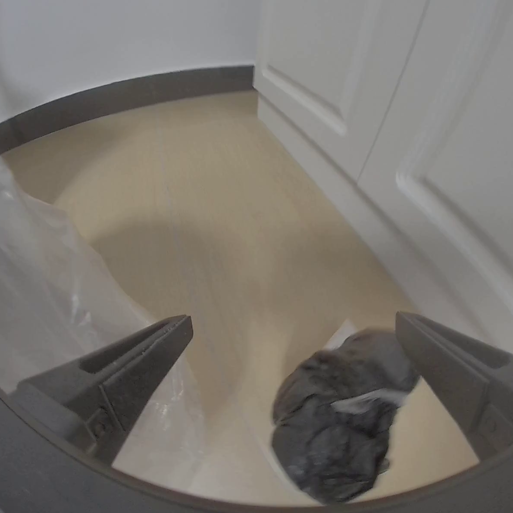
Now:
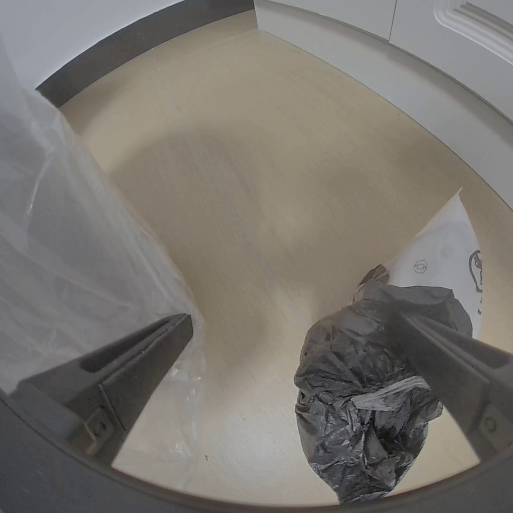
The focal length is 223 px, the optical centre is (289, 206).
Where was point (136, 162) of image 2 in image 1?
[120, 232]
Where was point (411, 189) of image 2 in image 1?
[346, 314]
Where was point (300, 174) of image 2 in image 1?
[258, 287]
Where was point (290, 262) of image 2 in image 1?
[235, 362]
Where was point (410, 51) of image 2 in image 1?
[371, 198]
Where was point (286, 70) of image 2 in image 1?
[269, 174]
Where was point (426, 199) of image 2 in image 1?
[357, 325]
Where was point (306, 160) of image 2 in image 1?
[265, 275]
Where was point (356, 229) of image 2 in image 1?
[293, 344]
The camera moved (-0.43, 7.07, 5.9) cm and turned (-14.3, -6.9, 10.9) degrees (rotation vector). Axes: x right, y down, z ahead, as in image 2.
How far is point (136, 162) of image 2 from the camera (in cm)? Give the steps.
Same point in image 1: (120, 232)
Lens distortion: too large to triangulate
Depth ≈ 27.3 cm
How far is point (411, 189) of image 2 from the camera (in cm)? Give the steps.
Same point in image 1: (346, 314)
Lens distortion: too large to triangulate
Depth ≈ 22.2 cm
